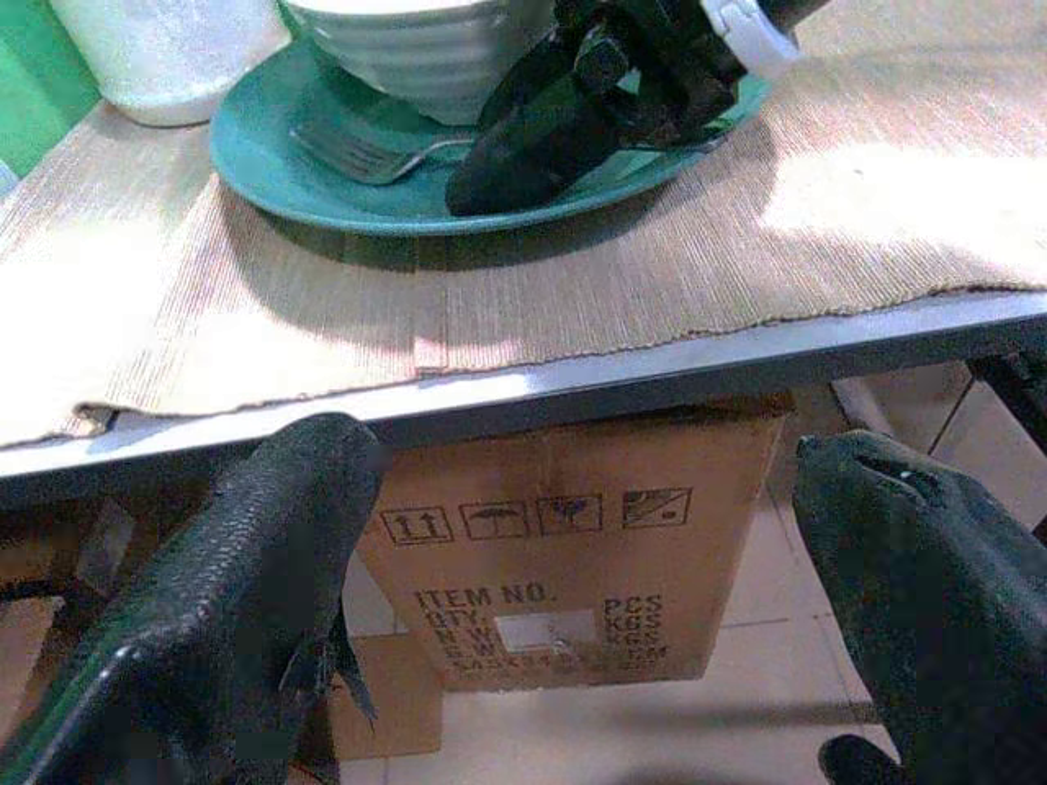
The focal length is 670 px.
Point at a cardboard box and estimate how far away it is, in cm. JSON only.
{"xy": [561, 556], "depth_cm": 53.6}
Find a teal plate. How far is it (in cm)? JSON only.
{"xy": [300, 85], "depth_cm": 29.8}
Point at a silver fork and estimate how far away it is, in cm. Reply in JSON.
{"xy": [365, 162], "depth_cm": 27.7}
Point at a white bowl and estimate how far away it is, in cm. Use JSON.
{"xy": [437, 56], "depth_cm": 23.8}
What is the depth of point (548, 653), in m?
0.72
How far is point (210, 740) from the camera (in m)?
0.06
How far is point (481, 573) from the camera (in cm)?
55.1
